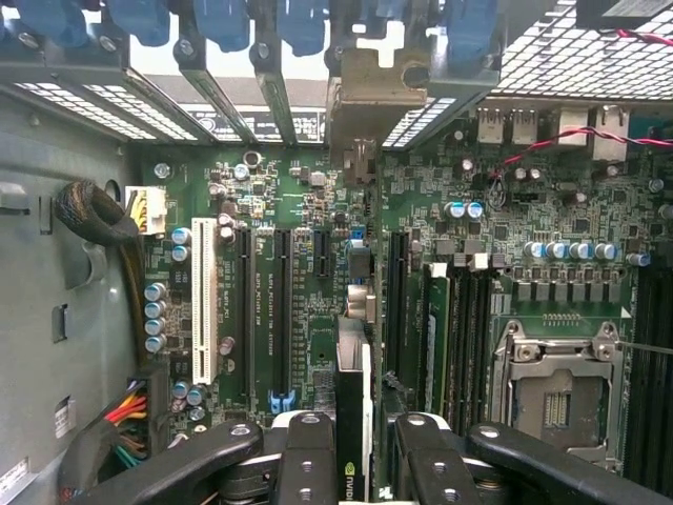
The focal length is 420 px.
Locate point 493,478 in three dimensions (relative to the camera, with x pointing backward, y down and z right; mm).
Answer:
(-92, 50, 35)

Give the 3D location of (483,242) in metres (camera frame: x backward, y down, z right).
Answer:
(-0.227, -0.008, 0.081)

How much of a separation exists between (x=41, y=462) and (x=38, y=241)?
0.271 feet

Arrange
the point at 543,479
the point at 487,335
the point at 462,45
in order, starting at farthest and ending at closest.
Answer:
the point at 487,335 > the point at 462,45 > the point at 543,479

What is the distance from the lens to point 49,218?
15.5cm

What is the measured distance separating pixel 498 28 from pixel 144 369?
21.3 centimetres

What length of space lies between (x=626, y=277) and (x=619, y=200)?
0.143 ft

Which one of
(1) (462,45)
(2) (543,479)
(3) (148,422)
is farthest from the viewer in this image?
(3) (148,422)

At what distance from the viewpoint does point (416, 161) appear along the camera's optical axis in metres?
0.22

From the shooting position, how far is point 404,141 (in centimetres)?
19.5

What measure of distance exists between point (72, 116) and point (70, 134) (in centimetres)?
1.2

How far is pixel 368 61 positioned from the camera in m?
0.11

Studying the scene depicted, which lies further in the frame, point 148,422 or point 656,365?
point 656,365

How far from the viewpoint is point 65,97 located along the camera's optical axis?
13.6 centimetres

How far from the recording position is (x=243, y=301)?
22.1 cm

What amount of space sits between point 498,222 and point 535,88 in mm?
72

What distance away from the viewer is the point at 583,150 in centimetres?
20.3

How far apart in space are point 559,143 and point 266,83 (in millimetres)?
148

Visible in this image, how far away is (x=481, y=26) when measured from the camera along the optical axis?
0.10 metres

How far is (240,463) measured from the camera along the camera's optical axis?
9.2cm

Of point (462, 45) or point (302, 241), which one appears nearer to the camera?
point (462, 45)

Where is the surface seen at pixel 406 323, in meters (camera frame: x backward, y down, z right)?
(-0.227, 0.036, 0.039)
